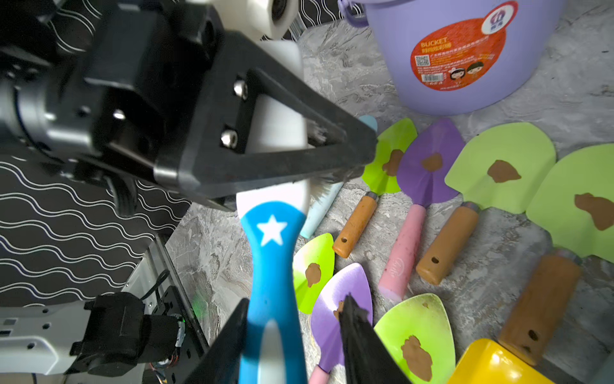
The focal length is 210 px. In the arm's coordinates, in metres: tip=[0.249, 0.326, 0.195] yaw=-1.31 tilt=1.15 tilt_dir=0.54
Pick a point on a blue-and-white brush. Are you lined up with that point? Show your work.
Blue-and-white brush: at (271, 248)
Spot straight below the gripper: (308, 312)
Gap right in the picture ≈ 0.000 m
Gap up in the picture ≈ 0.018 m
Picture right, in the arm's axes = (cos(yaw), sin(yaw)) = (cos(-1.31), sin(-1.31)) = (0.258, -0.966)
Picture up, in the arm's axes = (-sin(yaw), cos(yaw)) = (0.966, 0.258)
Move = gap right * picture right + gap up * picture up = 0.000 * (0.258, -0.966) + 0.018 * (0.966, 0.258) = (0.017, 0.005) m
Target = tip + move = (0.249, 0.326) + (0.017, 0.005) = (0.266, 0.331) m
Distance to move = sqrt(0.017^2 + 0.005^2) = 0.018 m
Lined up (within 0.02 m)? 0.018 < 0.02, so yes
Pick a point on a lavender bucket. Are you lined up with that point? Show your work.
Lavender bucket: at (466, 66)
Spot straight below the gripper: (308, 312)
Gap right in the picture ≈ 0.136 m
Gap up in the picture ≈ 0.205 m
Picture right, in the arm's axes = (cos(yaw), sin(yaw)) = (cos(-1.31), sin(-1.31)) = (0.258, -0.966)
Picture up, in the arm's axes = (-sin(yaw), cos(yaw)) = (0.966, 0.258)
Move = gap right * picture right + gap up * picture up = 0.136 * (0.258, -0.966) + 0.205 * (0.966, 0.258) = (0.233, -0.078) m
Target = tip + move = (0.249, 0.326) + (0.233, -0.078) = (0.482, 0.248) m
Distance to move = sqrt(0.233^2 + (-0.078)^2) = 0.246 m
Lined up (within 0.02 m)? 0.246 >= 0.02, so no
